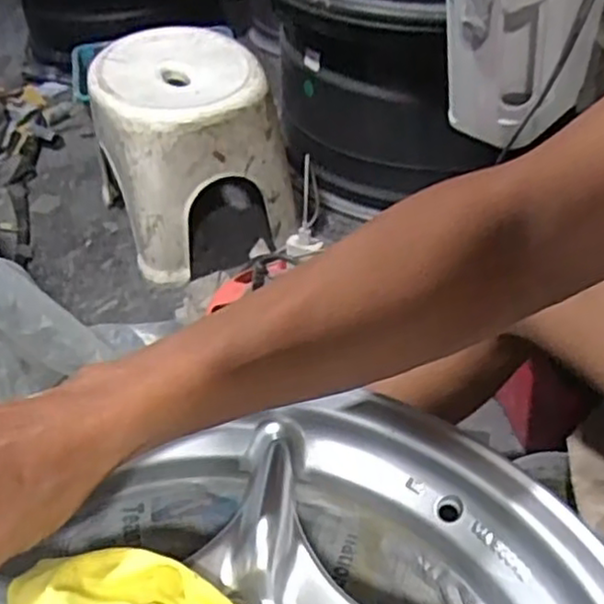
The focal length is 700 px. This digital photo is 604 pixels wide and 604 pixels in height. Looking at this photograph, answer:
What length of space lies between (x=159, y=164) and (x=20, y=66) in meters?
0.615

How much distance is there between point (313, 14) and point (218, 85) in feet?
0.482

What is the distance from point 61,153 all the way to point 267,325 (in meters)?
0.977

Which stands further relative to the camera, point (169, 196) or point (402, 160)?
point (402, 160)

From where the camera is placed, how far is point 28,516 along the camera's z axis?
283 millimetres

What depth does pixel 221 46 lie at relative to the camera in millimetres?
984

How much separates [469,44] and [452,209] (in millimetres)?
367

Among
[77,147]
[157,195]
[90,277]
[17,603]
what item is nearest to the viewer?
[17,603]

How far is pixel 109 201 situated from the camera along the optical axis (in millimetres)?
1114

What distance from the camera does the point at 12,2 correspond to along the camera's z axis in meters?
1.486

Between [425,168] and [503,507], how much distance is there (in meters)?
0.705

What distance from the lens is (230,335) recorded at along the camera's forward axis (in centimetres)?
33.1

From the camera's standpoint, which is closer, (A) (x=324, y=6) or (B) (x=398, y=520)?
(B) (x=398, y=520)

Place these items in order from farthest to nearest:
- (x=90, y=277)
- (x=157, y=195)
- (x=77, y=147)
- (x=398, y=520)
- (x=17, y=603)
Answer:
(x=77, y=147), (x=90, y=277), (x=157, y=195), (x=398, y=520), (x=17, y=603)

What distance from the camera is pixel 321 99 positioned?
3.391 feet

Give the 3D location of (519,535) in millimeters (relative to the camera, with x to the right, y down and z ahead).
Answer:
(120, 131, 374)

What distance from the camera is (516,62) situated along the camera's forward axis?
27.27 inches

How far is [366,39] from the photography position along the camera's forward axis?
0.911 m

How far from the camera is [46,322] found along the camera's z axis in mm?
680

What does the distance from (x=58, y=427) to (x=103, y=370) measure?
3.8 centimetres

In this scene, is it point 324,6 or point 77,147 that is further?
point 77,147

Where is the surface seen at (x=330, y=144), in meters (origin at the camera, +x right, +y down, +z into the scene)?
(0.038, -0.214, 1.058)

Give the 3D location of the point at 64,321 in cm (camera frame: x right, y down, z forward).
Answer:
(-23.5, 2.4, 68.8)
